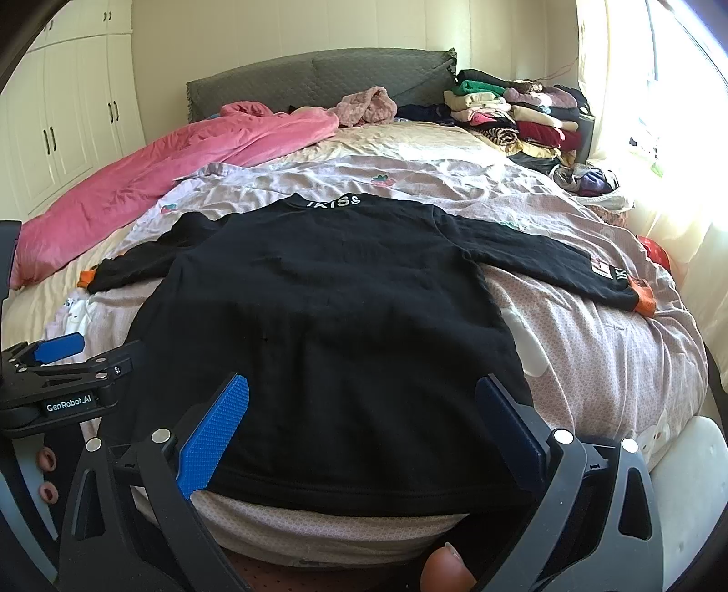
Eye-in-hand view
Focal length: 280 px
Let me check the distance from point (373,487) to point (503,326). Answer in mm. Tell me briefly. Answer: Around 186 mm, point to point.
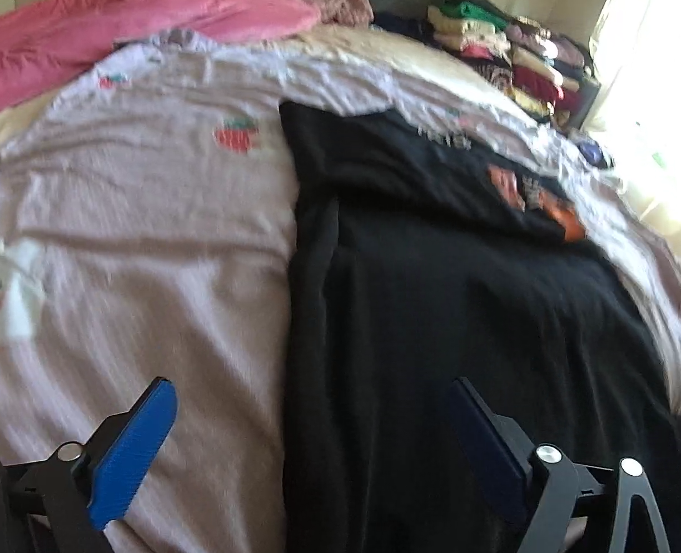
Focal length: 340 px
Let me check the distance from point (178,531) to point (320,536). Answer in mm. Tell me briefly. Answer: Around 62 mm, point to point.
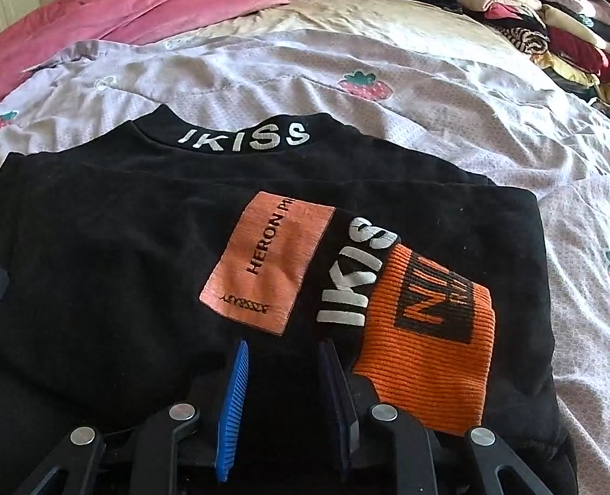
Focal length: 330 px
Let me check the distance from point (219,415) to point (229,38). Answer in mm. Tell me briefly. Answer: Around 492 mm, point to point.
